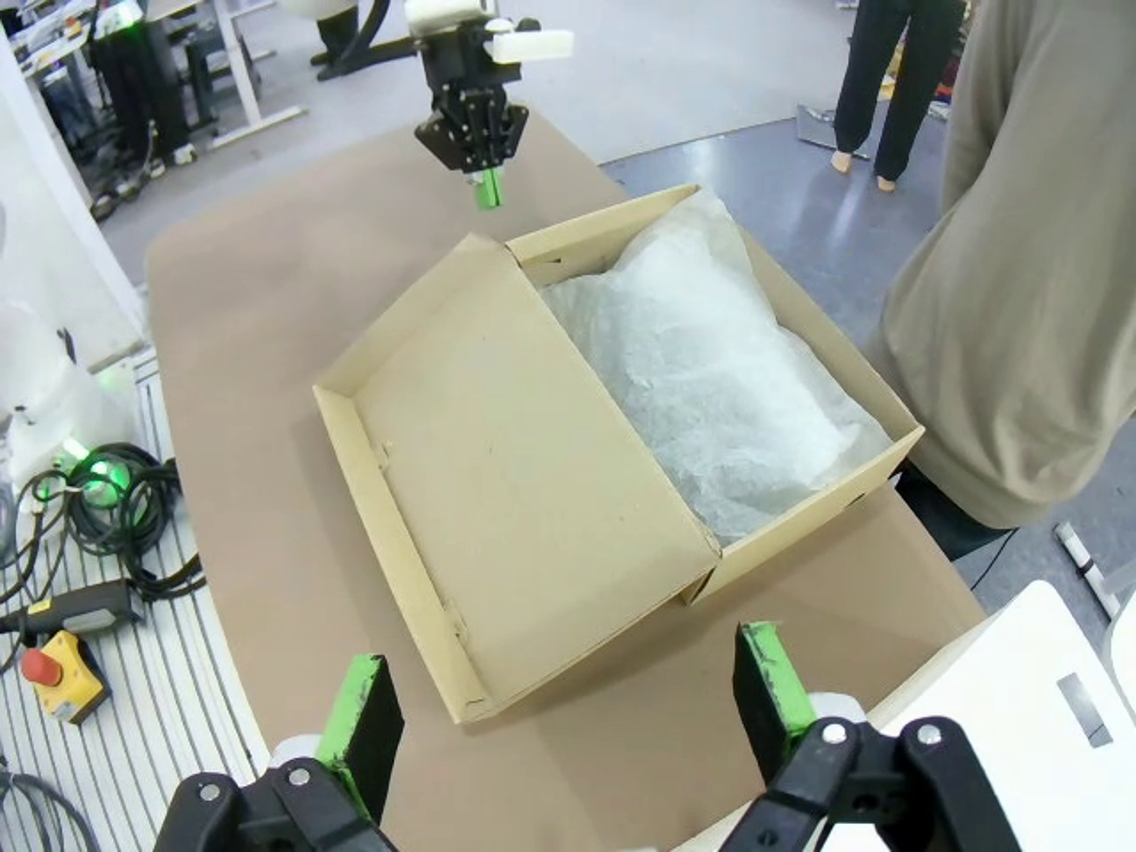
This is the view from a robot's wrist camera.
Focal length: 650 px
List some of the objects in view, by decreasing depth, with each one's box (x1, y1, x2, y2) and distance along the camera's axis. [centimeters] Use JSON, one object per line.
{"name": "coiled black cable", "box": [66, 444, 206, 600], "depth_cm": 67.4}
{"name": "black power tool", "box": [0, 580, 142, 644], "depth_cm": 57.4}
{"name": "open cardboard box", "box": [314, 186, 921, 722], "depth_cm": 48.5}
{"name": "white plastic bag", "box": [543, 190, 889, 545], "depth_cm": 47.5}

